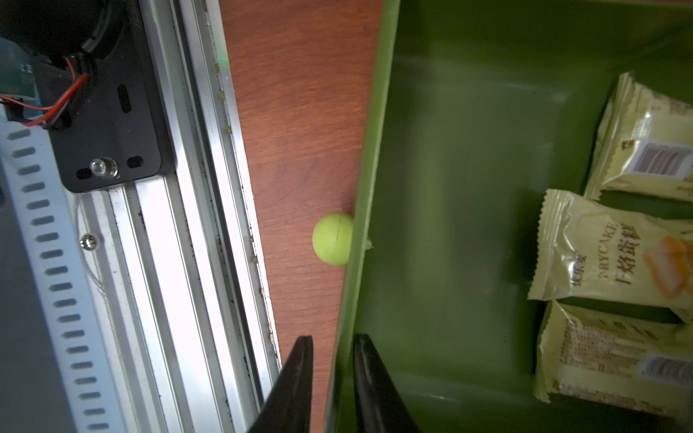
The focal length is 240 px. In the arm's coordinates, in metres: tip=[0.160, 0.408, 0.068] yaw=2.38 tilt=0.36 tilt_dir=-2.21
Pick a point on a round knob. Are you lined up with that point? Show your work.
Round knob: at (334, 240)
Going straight down, the gripper lands at: (338, 352)
Error right in the picture ≈ -0.003 m
Error up in the picture ≈ 0.036 m
Picture right, in the arm's axes = (cos(yaw), sin(yaw)) = (cos(2.38), sin(2.38)) = (-0.724, 0.690)
Picture up, in the arm's axes = (-sin(yaw), cos(yaw)) = (-0.690, -0.724)
Move = error right * picture right + error up * picture up = -0.003 * (-0.724, 0.690) + 0.036 * (-0.690, -0.724) = (-0.023, -0.028) m
Target = tip + move = (0.160, 0.408) + (-0.023, -0.028) = (0.137, 0.380) m
Length of the move = sqrt((-0.023)^2 + (-0.028)^2) = 0.036 m
Lined up (within 0.02 m)? 0.036 >= 0.02, so no
